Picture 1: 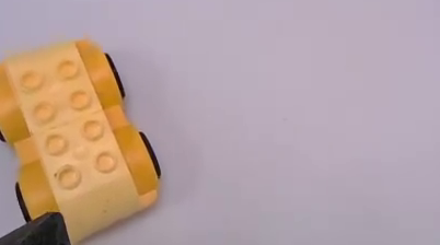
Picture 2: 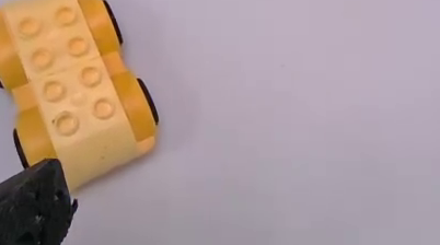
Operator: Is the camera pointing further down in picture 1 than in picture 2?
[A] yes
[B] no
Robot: B
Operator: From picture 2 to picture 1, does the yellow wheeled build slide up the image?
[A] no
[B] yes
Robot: A
